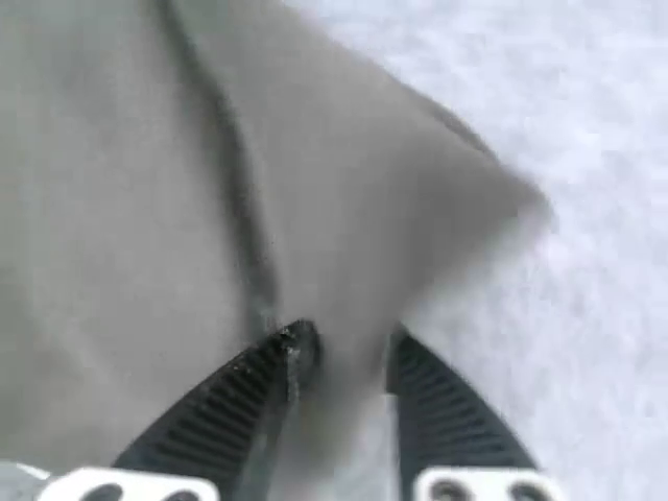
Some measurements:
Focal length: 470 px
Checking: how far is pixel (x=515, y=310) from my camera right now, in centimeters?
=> 20.8 centimeters
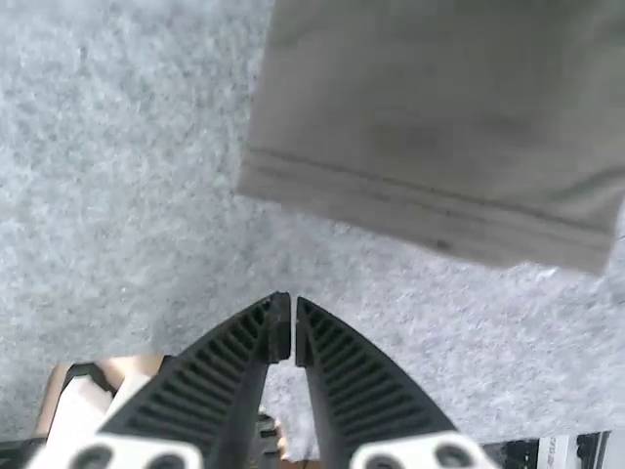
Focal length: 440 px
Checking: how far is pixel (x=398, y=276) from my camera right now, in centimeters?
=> 24.8 centimeters
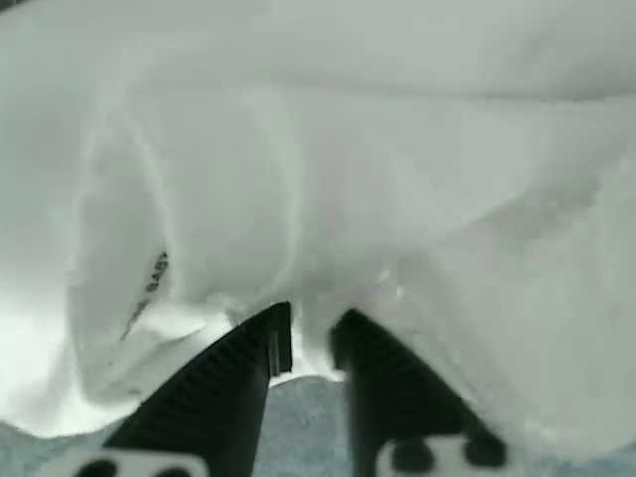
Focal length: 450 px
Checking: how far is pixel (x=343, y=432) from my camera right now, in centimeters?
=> 15.7 centimeters
